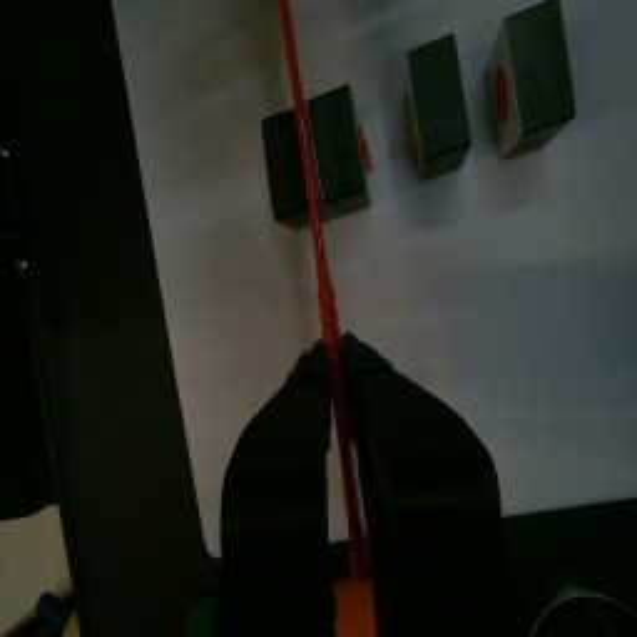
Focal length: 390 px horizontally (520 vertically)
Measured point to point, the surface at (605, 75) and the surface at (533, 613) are 19 cm apart.
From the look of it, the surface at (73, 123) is 23 cm from the camera.
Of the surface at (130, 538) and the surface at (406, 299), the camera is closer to the surface at (406, 299).
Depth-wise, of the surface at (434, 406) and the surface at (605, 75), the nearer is the surface at (434, 406).
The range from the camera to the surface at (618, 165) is 17 cm.
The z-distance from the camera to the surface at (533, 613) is 19 cm.
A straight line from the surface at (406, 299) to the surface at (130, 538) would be 20 cm long.
